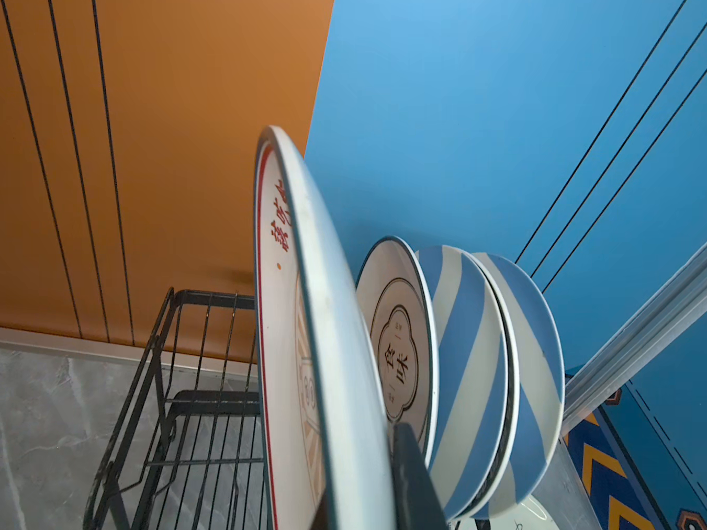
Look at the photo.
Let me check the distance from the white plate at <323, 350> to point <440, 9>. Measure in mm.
352 mm
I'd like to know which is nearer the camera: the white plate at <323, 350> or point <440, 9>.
the white plate at <323, 350>
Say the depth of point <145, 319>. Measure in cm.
56.5 cm
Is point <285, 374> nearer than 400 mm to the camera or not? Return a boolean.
true
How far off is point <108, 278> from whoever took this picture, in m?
0.515 m
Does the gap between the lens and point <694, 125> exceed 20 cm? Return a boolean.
true
